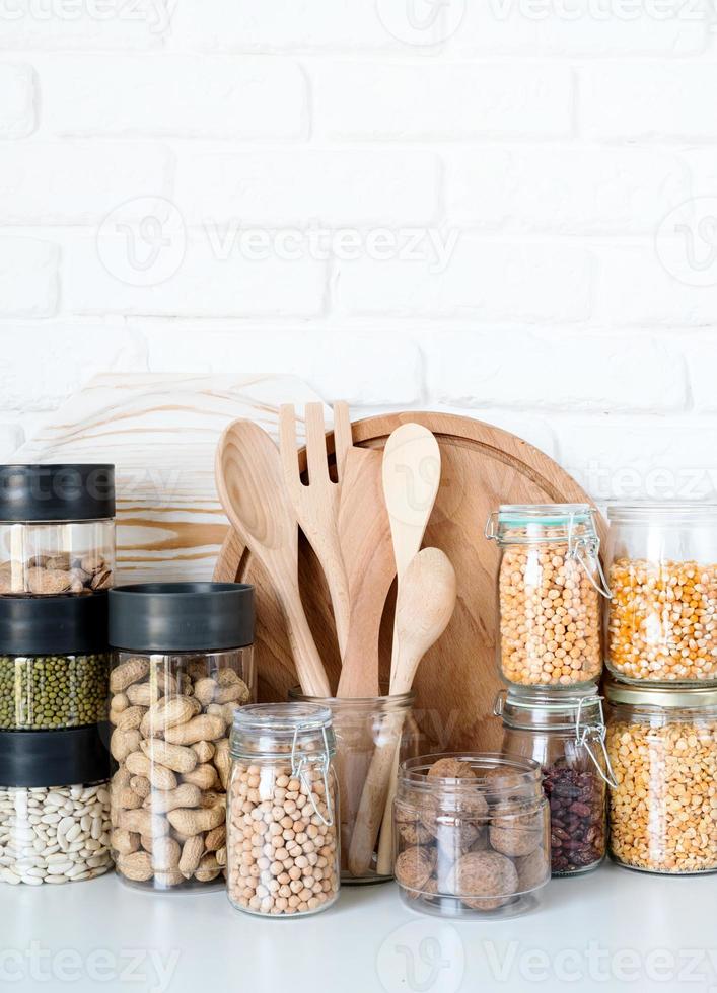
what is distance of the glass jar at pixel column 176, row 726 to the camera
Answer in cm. 94.9 cm
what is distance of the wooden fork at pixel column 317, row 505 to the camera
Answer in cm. 104.8 cm
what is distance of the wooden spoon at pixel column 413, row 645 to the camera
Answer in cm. 100.5 cm
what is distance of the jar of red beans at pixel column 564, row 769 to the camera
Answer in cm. 97.5 cm
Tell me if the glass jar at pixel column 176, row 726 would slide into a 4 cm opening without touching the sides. no
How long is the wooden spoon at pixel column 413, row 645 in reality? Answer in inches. 8.3 in
